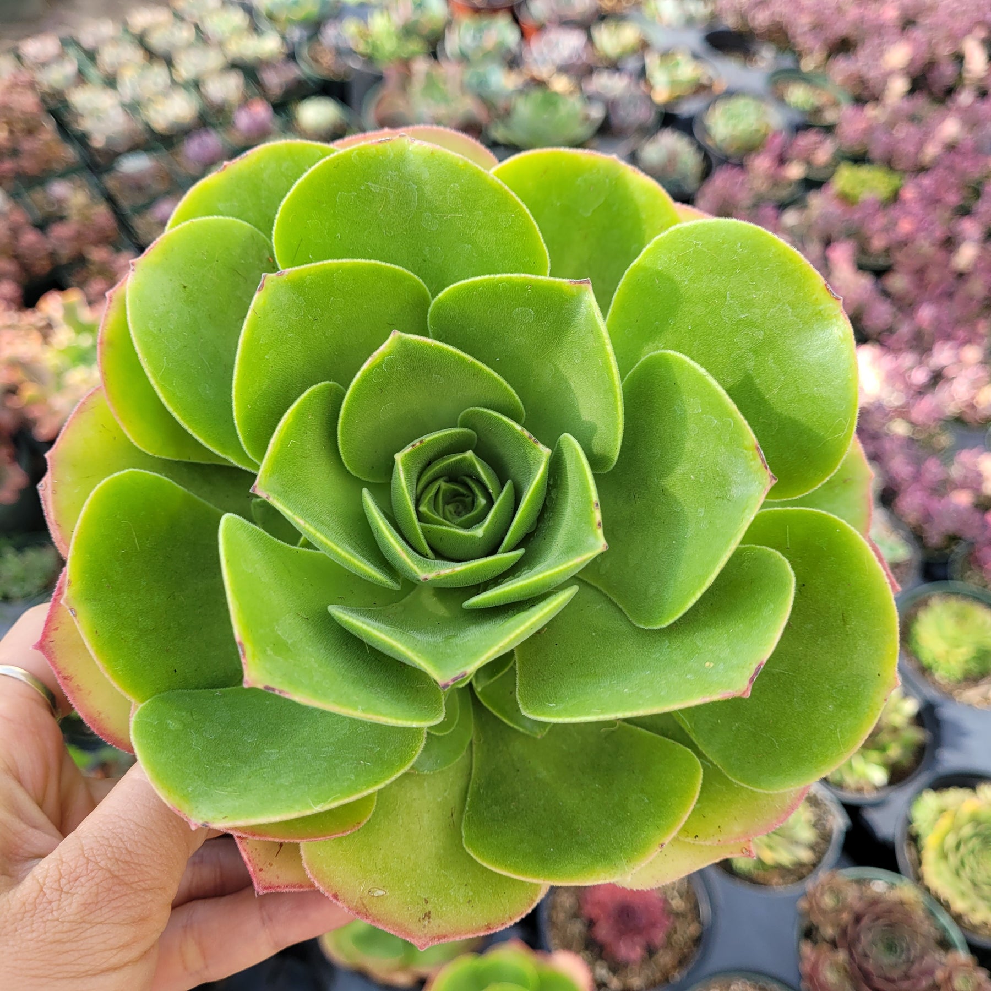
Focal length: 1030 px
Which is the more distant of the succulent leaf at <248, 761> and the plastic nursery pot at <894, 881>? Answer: the plastic nursery pot
